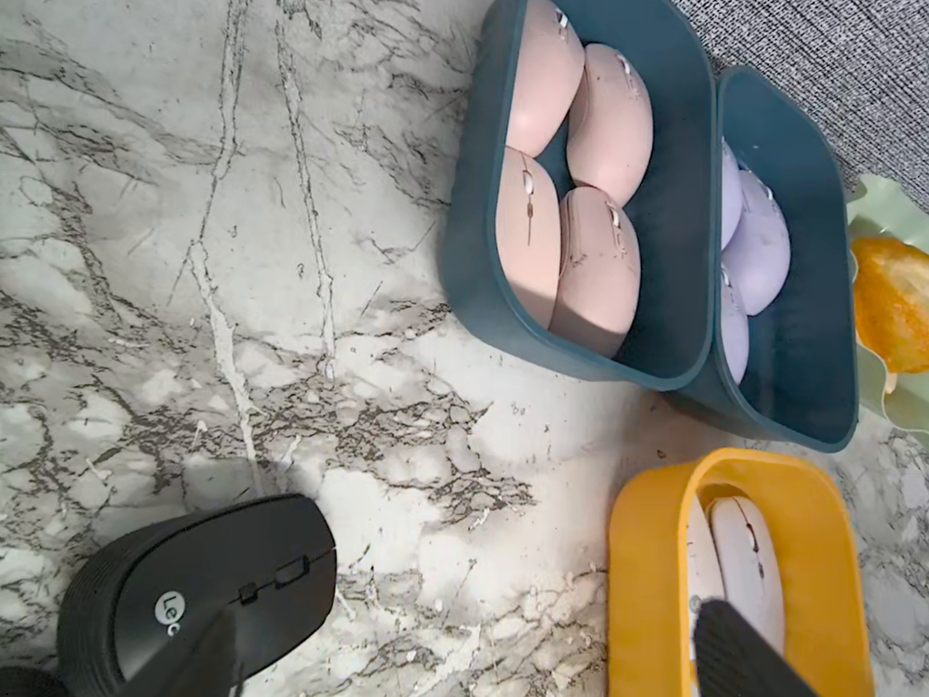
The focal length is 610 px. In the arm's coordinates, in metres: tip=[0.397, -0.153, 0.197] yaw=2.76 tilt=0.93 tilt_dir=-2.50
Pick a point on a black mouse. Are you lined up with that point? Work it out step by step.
Black mouse: at (250, 555)
Where the gripper would land if lowered straight down: (204, 542)
Error right in the image ≈ 0.017 m
Error up in the image ≈ -0.005 m
Image right, in the arm's axes = (cos(yaw), sin(yaw)) = (cos(2.76), sin(2.76)) = (-0.928, 0.372)
Image up, in the arm's axes = (-sin(yaw), cos(yaw)) = (-0.372, -0.928)
Move = error right · image right + error up · image up = 0.017 · (-0.928, 0.372) + (-0.005) · (-0.372, -0.928) = (-0.014, 0.011) m
New position = tip + move = (0.397, -0.153) + (-0.014, 0.011) = (0.383, -0.142) m
Length of the move = √((-0.014)² + 0.011²) = 0.018 m
Lined up (within 0.02 m)? 0.018 < 0.02, so yes
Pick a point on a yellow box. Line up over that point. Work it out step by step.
Yellow box: at (795, 494)
Where the gripper would land if lowered straight down: (204, 542)
Error right in the image ≈ 0.351 m
Error up in the image ≈ 0.011 m
Image right, in the arm's axes = (cos(yaw), sin(yaw)) = (cos(2.76), sin(2.76)) = (-0.928, 0.372)
Image up, in the arm's axes = (-sin(yaw), cos(yaw)) = (-0.372, -0.928)
Move = error right · image right + error up · image up = 0.351 · (-0.928, 0.372) + 0.011 · (-0.372, -0.928) = (-0.330, 0.120) m
New position = tip + move = (0.397, -0.153) + (-0.330, 0.120) = (0.067, -0.033) m
Length of the move = √((-0.330)² + 0.120²) = 0.351 m
Lined up before the move (within 0.02 m)? 0.351 ≥ 0.02, so no
